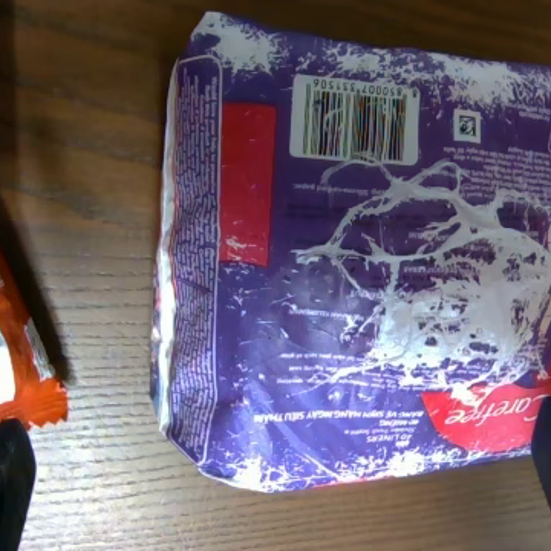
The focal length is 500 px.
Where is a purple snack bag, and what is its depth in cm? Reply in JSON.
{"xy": [384, 173], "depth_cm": 12.0}
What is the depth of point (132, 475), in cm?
18.0
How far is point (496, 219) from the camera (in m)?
0.129
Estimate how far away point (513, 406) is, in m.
0.150
